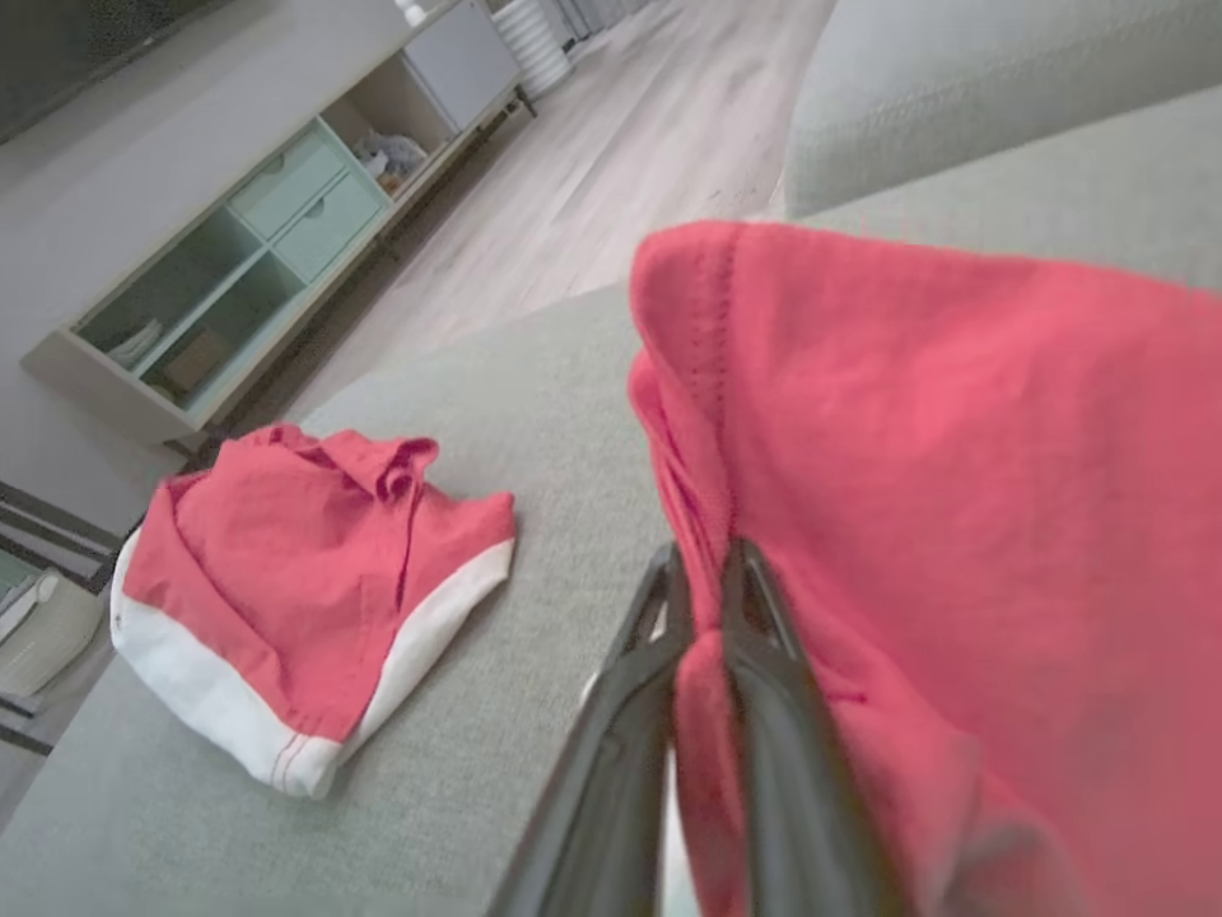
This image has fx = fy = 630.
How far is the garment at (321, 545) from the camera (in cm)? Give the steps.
Physical span ~ 14.1 cm
Edge pixels: (179, 716), (410, 439)
Span in the image = sqrt((410 - 179)**2 + (716 - 439)**2) = 361 px
Depth = focal length * physical span / span in the image = 630 * 14.1 / 361 = 24.6 cm
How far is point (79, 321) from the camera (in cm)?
146.6
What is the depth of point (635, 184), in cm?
155.8
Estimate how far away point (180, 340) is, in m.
1.753
